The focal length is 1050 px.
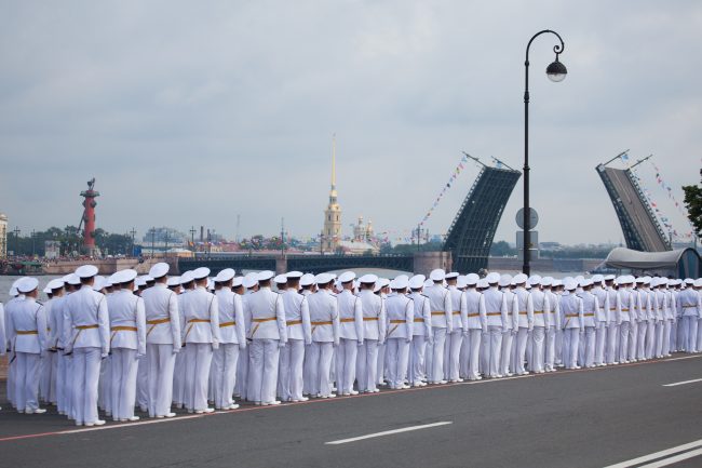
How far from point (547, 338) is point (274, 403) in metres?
7.65

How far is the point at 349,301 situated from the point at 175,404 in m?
3.06

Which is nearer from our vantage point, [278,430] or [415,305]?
[278,430]

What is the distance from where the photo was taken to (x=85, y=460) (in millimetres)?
9258

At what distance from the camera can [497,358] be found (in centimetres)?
1830

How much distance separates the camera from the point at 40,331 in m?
13.3

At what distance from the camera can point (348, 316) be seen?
15508 mm

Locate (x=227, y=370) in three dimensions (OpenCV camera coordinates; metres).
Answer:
(-1.59, 1.75, 13.45)

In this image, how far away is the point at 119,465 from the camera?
904 centimetres

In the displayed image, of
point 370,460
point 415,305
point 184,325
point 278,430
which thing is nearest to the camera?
point 370,460

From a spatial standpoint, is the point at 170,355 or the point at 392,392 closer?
the point at 170,355

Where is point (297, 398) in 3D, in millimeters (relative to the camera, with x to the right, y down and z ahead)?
(-732, 2246, 14328)

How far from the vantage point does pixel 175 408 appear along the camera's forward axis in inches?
540

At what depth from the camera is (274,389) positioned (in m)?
14.0

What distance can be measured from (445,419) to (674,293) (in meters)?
14.3

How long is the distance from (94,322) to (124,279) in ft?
2.06

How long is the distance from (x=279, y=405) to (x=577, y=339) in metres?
8.76

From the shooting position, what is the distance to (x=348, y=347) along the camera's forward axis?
1547 cm

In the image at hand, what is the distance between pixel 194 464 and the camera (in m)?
9.09

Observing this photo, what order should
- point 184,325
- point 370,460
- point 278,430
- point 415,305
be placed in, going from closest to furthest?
point 370,460
point 278,430
point 184,325
point 415,305

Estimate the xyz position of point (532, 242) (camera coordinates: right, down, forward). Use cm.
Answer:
(430, 20, 2477)

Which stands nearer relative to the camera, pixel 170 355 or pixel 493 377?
pixel 170 355

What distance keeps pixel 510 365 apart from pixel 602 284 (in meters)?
3.38
